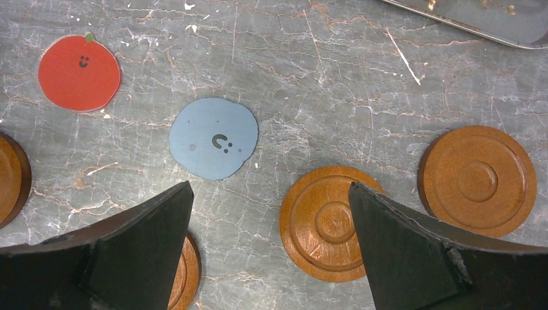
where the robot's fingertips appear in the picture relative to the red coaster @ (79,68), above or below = Below.
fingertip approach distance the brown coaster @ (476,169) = 0.079 m.
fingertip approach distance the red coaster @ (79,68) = 0.172 m.
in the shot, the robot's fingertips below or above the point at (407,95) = Below.
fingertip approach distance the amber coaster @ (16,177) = 0.073 m.
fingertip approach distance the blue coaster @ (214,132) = 0.115 m.
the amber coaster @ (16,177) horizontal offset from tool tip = Left 0.250 m.
